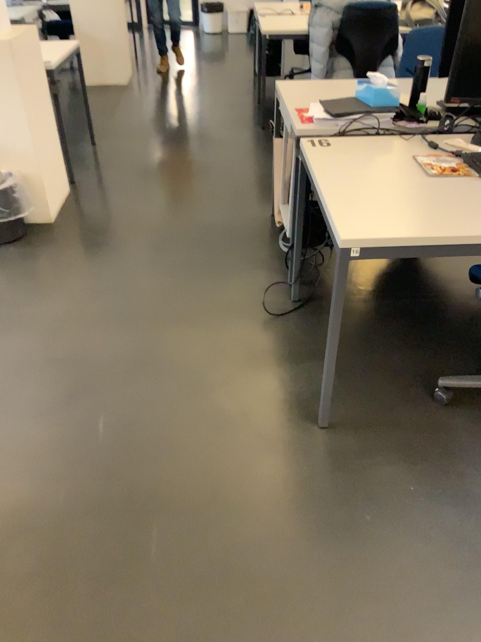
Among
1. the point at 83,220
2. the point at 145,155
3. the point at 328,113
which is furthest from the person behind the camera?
the point at 145,155

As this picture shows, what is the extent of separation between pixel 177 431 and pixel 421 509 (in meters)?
0.81

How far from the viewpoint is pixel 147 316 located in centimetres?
238

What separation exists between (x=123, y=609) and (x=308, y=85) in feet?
7.97

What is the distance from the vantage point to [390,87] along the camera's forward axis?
7.47 feet

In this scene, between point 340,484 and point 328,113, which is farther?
point 328,113

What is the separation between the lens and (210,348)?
7.18 feet

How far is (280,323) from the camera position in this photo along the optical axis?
232 centimetres

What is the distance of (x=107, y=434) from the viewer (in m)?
1.82

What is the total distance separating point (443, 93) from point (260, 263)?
118 cm

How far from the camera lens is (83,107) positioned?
160 inches

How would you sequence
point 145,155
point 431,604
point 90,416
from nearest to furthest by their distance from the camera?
point 431,604
point 90,416
point 145,155

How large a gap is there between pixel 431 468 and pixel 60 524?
1.13 metres

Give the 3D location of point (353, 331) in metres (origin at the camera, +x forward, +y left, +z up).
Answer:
(2.26, -0.48, -0.07)

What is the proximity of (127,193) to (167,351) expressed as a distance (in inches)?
64.0

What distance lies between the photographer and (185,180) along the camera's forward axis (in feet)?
11.8

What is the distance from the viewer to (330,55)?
3945mm

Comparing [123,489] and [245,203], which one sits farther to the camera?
[245,203]

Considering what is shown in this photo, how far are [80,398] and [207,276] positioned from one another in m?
0.94

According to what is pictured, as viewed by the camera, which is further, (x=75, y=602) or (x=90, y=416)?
(x=90, y=416)

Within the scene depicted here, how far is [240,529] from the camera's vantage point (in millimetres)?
1526

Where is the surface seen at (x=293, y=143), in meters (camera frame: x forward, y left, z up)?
(2.51, -0.25, 0.80)

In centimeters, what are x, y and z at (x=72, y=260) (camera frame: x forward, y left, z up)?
(276, 86, 27)
